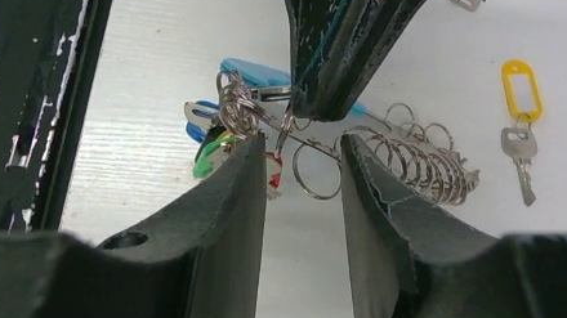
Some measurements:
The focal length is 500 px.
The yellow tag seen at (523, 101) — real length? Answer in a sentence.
The real-world length of the yellow tag seen at (523, 101) comes to approximately 4.8 cm.

